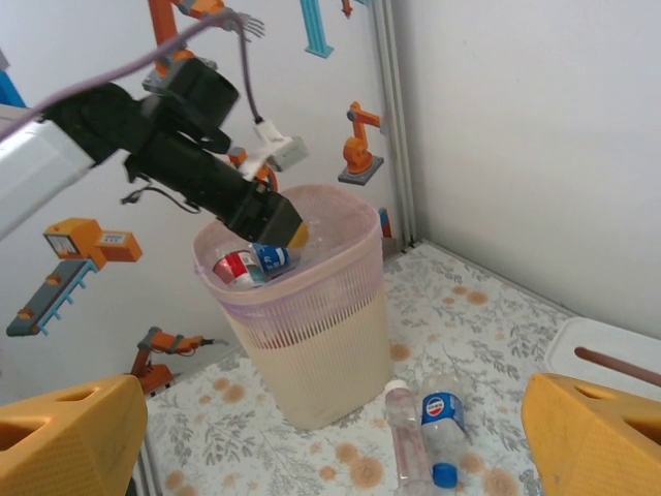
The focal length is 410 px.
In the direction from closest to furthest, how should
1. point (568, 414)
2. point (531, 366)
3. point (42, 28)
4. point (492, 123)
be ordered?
1. point (568, 414)
2. point (42, 28)
3. point (531, 366)
4. point (492, 123)

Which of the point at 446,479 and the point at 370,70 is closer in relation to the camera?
the point at 446,479

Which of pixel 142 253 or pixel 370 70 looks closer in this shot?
pixel 142 253

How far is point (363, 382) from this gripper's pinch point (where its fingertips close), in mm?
560

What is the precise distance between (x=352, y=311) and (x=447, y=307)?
1.090 feet

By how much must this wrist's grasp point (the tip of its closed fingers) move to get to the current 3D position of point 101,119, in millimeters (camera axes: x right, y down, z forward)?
(-194, -142, 247)

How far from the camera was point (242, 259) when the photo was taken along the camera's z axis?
0.586 m

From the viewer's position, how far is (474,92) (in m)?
0.756

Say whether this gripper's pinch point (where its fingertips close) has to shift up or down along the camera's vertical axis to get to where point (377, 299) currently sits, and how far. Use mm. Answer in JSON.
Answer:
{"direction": "down", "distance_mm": 39}

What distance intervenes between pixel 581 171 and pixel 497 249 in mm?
270

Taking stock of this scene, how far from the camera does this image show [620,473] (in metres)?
0.065

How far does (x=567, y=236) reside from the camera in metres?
0.712

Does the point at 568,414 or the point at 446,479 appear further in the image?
the point at 446,479

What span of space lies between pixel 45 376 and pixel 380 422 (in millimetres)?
598

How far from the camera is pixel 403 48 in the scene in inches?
34.21

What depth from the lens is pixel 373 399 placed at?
0.659m

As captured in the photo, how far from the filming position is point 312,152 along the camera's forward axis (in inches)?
33.18

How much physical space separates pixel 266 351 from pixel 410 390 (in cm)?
26.8

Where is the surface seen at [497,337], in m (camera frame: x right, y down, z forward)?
(0.292, 0.159, 0.714)

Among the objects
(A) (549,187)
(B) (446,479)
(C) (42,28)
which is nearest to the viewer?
(B) (446,479)

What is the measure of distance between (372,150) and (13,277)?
28.04 inches

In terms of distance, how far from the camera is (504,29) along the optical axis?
0.654 metres

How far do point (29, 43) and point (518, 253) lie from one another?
0.891 metres

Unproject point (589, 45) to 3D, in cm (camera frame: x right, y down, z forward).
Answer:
(35.7, -27.8, 55.8)

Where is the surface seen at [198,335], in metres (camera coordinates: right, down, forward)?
(-0.281, 0.187, 0.861)

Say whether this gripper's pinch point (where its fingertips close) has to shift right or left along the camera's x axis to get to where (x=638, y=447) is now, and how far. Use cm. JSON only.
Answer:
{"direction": "right", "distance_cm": 4.6}

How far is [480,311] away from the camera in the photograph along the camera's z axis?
0.773m
